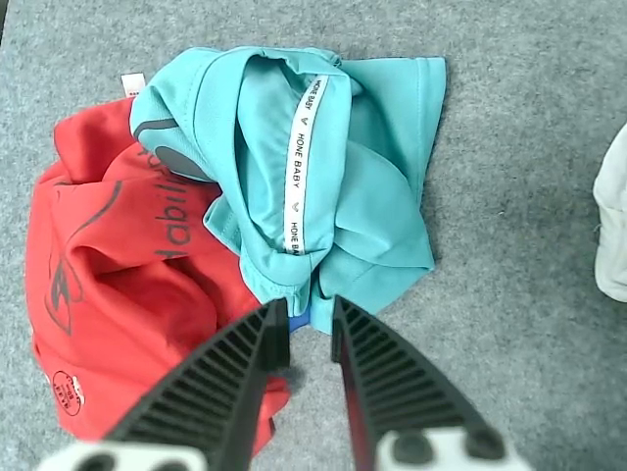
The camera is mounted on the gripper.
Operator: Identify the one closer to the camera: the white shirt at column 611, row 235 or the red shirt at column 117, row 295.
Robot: the red shirt
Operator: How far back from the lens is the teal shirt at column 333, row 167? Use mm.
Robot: 217 millimeters
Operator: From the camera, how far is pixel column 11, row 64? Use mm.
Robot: 407 millimeters
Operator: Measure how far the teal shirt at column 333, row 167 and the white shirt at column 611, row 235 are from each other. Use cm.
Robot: 17.7 centimeters
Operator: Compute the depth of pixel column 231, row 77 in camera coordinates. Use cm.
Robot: 21.9 centimeters
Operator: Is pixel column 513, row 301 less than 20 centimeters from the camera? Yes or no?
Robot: no
